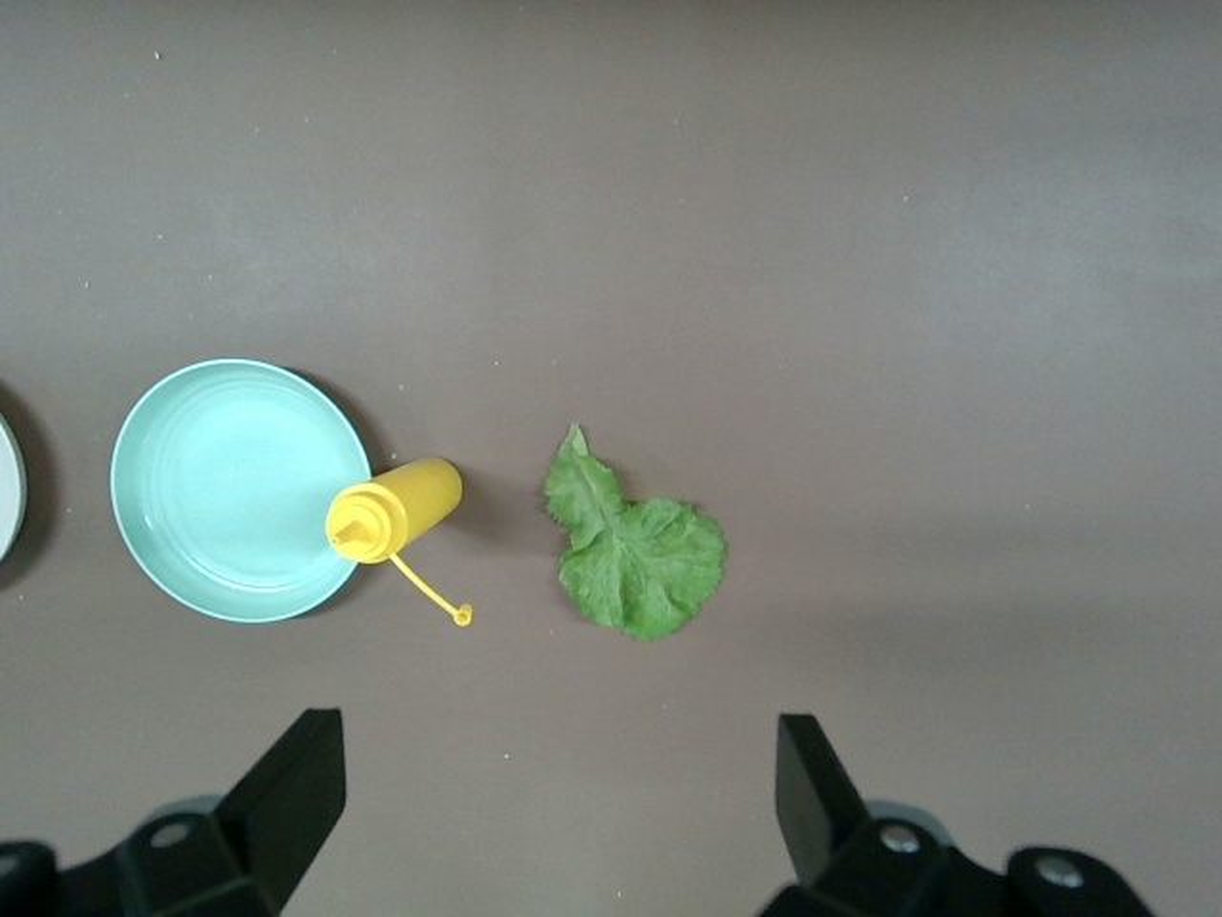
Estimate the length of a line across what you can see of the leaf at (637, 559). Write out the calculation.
Physical size ≈ 14.3 cm
Edges: (548, 498), (702, 604)
Apparent size = √((702 − 548)² + (604 − 498)²) = 187 px
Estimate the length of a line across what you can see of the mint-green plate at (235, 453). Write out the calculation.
Physical size ≈ 19.6 cm
Edges: (216, 616), (258, 363)
Apparent size = √((258 − 216)² + (616 − 363)²) = 256 px
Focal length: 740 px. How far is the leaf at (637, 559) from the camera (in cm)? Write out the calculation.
Distance from the camera = focal length × physical size ÷ apparent size = 740 × 14.3 ÷ 187 = 56.6 cm
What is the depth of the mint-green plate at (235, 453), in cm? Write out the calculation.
Distance from the camera = focal length × physical size ÷ apparent size = 740 × 19.6 ÷ 256 = 56.7 cm
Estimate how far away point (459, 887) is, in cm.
61.2
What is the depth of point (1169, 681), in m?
0.564
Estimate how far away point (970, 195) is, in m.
0.520
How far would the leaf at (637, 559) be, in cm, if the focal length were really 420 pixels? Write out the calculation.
Distance from the camera = focal length × physical size ÷ apparent size = 420 × 14.3 ÷ 187 = 32.1 cm
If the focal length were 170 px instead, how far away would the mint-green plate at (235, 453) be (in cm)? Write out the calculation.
Distance from the camera = focal length × physical size ÷ apparent size = 170 × 19.6 ÷ 256 = 13.0 cm
